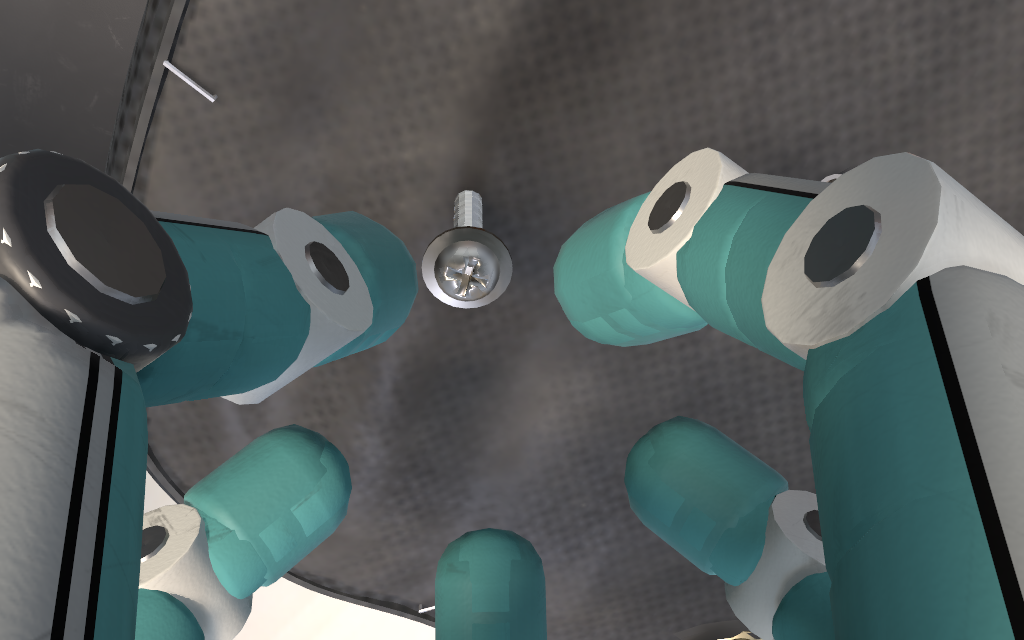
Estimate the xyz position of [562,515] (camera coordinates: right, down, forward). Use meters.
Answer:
(0.014, 0.053, 0.255)

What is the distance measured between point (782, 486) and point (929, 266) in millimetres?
77

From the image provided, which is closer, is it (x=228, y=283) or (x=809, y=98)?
(x=228, y=283)

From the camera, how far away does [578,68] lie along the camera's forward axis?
0.192 meters

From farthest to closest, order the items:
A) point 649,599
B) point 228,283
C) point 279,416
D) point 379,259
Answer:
point 649,599
point 279,416
point 379,259
point 228,283

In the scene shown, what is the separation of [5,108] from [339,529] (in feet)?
1.852

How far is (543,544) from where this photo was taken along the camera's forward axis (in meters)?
0.260

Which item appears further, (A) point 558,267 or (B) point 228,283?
(A) point 558,267

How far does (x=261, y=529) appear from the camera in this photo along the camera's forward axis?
132mm

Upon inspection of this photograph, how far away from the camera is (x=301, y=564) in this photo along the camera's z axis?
25.9 cm

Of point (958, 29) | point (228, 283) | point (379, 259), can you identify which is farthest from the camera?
point (958, 29)

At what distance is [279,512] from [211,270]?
6.1cm

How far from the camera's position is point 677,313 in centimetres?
11.0

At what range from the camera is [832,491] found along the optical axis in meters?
0.061

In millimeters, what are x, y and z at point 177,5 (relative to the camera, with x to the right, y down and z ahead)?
(-64, -61, 182)

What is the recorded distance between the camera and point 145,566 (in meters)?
0.125

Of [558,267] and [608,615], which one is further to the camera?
[608,615]

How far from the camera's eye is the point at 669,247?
0.331 feet

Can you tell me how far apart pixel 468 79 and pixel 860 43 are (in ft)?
0.261

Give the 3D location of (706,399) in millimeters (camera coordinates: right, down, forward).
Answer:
(49, 20, 236)

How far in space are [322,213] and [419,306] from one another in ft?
0.098

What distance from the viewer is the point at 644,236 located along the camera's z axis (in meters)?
0.108

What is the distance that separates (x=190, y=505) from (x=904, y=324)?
10.6 centimetres
